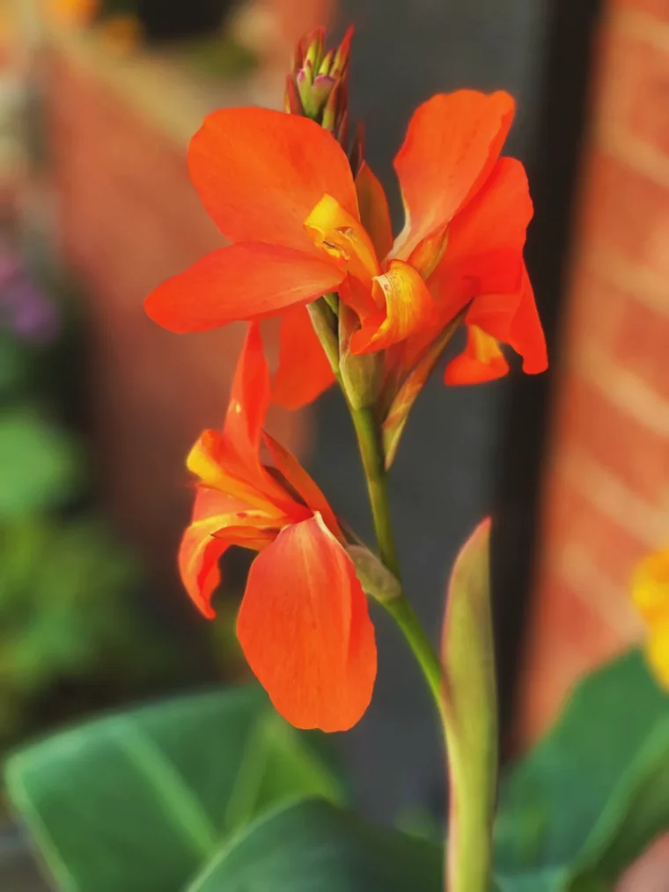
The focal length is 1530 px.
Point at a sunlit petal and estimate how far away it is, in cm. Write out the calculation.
Location: (309, 630)
Edge pixels: (290, 527), (328, 730)
Size in the image = √((328 - 290)² + (730 - 527)²) = 207 px
Real size ≈ 6.4 cm
Distance = focal length · real size / size in the image = 1530 · 6.4 / 207 = 47.3 cm
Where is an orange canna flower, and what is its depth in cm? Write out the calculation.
Location: (285, 570)
Edge pixels: (250, 328), (335, 727)
Size in the image = √((335 - 250)² + (727 - 328)²) = 408 px
Real size ≈ 12.7 cm
Distance = focal length · real size / size in the image = 1530 · 12.7 / 408 = 47.6 cm
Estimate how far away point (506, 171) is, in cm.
46.2
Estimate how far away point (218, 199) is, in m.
0.475
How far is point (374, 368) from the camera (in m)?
0.483
